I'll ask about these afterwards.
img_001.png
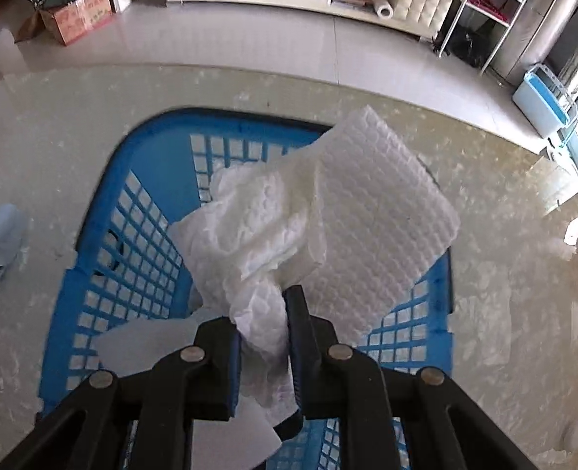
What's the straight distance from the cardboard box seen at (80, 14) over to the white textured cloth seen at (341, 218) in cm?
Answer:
156.3 centimetres
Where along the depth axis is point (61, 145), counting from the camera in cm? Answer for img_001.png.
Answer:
25.1 centimetres
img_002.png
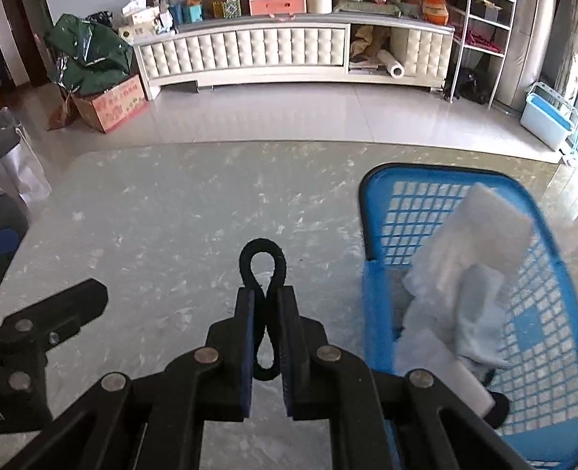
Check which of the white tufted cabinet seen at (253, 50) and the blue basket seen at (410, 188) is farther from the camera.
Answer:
the white tufted cabinet
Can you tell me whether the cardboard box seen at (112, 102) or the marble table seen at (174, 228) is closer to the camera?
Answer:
the marble table
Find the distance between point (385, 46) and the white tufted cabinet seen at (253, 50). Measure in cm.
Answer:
78.4 centimetres
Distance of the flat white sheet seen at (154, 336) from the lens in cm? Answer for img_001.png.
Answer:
11.9 centimetres
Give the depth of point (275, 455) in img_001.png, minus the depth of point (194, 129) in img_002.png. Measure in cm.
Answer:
-104.5 centimetres
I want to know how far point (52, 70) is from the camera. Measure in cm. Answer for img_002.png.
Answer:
114.6 centimetres
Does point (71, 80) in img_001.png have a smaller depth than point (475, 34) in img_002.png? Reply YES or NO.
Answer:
YES
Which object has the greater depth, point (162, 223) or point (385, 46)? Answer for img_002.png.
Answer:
point (385, 46)
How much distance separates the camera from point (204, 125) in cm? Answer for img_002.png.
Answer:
123.5 centimetres
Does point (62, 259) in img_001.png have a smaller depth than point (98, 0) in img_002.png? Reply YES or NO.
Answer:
YES
